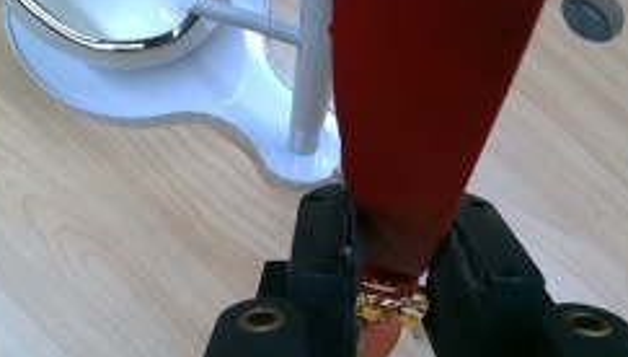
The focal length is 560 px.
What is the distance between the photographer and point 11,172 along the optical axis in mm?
356

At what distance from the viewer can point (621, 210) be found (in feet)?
1.215

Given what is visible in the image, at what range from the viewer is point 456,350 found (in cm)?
8.3

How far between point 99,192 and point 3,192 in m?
0.056

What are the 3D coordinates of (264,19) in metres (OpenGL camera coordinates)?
(-0.019, 0.063, -0.228)

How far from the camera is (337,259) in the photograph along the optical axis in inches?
3.11

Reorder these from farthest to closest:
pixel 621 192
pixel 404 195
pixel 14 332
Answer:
pixel 621 192 > pixel 14 332 > pixel 404 195

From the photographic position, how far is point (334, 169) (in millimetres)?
354

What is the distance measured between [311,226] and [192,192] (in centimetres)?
28.0

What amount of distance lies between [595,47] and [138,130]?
0.327m

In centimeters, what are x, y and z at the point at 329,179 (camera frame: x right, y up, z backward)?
(1.0, -0.1, -35.5)

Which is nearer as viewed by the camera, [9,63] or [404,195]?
[404,195]

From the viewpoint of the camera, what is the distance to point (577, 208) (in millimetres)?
369

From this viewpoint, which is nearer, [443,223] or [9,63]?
[443,223]

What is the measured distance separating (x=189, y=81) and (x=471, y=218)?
0.988ft

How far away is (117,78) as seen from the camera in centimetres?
36.4

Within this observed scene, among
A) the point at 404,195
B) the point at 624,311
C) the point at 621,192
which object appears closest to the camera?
the point at 404,195

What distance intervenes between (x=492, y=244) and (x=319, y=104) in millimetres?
218

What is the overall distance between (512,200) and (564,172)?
0.145ft

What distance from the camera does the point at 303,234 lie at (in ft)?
0.283

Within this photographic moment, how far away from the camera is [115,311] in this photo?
33.3cm

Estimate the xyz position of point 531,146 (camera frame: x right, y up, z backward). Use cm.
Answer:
(15.0, 2.2, -38.0)
